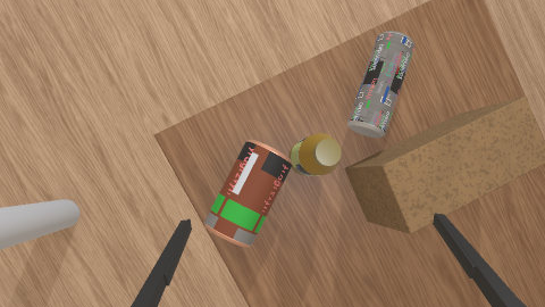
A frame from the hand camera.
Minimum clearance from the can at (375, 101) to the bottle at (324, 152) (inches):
1.7
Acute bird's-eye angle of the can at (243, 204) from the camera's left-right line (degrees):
63
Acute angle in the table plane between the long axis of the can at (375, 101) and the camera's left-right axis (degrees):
70
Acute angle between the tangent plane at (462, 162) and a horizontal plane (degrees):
0
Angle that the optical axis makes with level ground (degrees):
81
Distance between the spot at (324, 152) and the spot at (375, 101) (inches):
4.8
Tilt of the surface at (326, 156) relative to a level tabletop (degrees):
1
